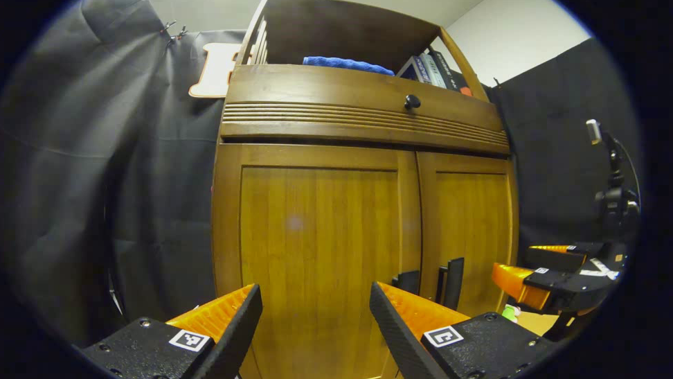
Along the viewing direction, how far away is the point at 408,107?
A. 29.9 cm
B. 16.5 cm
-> A.
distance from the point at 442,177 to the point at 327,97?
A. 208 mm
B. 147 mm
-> A.
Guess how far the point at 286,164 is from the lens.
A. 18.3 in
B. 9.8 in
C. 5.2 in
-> B.
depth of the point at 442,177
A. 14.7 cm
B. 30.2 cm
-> B.
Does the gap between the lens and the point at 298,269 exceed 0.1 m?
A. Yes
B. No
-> A.
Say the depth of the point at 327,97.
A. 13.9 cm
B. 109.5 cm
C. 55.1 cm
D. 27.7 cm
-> D.
